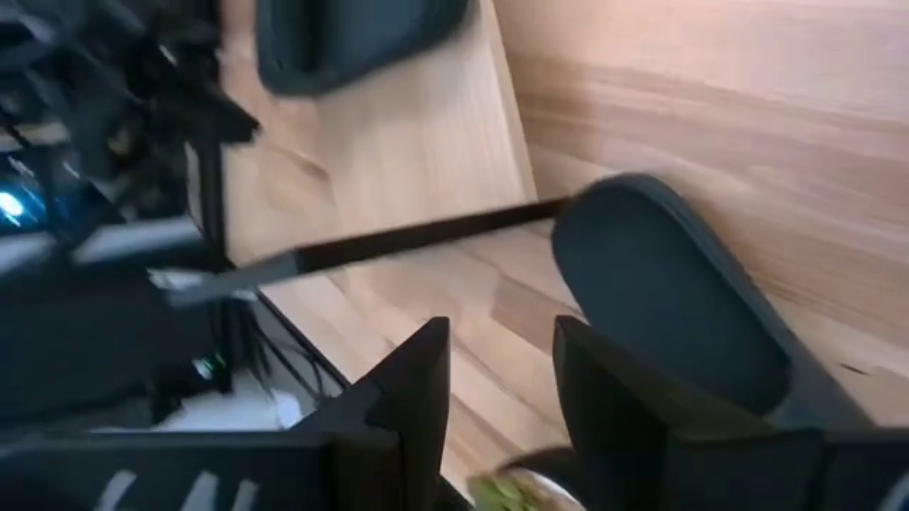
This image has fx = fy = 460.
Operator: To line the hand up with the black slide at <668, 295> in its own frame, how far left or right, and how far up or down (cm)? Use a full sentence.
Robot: The sideways and vertical offset from the gripper's axis to the black slide at <668, 295> is 10.0 cm to the right and 5.0 cm down.
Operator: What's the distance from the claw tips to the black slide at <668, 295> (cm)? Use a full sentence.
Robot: The distance separating the black slide at <668, 295> from the fingertips is 16.9 cm.
